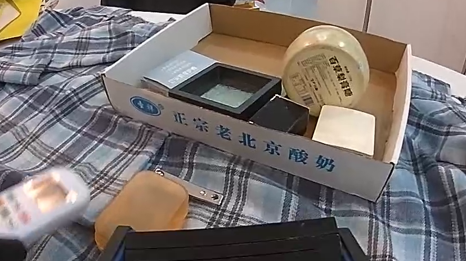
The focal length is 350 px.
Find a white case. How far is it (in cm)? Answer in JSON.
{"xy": [343, 127], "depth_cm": 24.9}
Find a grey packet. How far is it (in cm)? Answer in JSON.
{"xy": [174, 68], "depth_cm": 31.9}
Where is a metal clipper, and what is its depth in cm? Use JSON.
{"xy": [206, 195], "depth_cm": 22.7}
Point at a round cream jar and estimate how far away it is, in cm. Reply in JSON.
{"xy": [326, 62], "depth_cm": 25.2}
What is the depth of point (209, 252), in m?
0.101
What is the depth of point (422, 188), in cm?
23.1
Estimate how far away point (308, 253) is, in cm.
10.0
